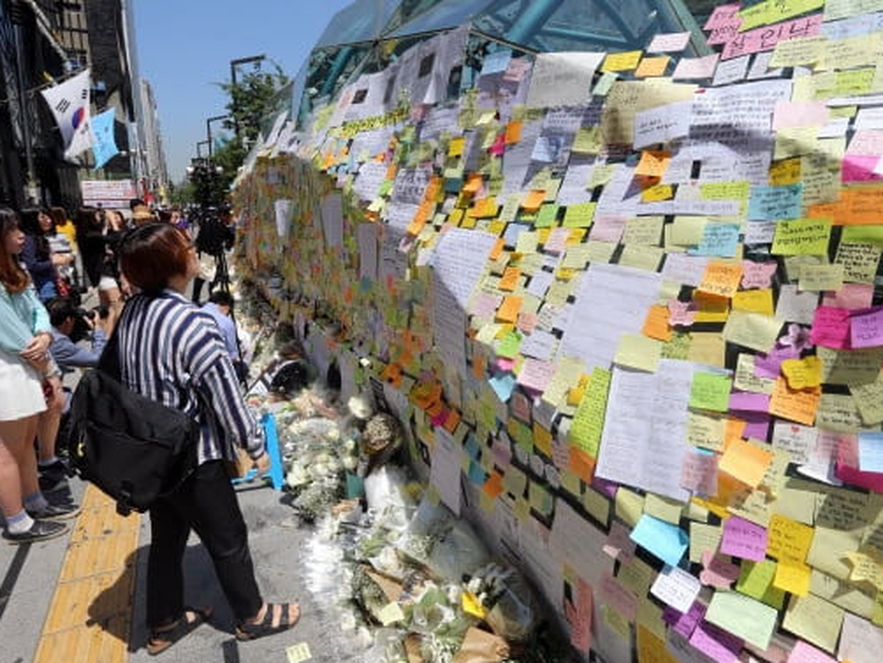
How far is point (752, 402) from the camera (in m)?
1.62
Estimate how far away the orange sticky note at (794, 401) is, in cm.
154.5
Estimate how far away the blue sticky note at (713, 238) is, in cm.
178.6
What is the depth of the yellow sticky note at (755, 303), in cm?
166.5
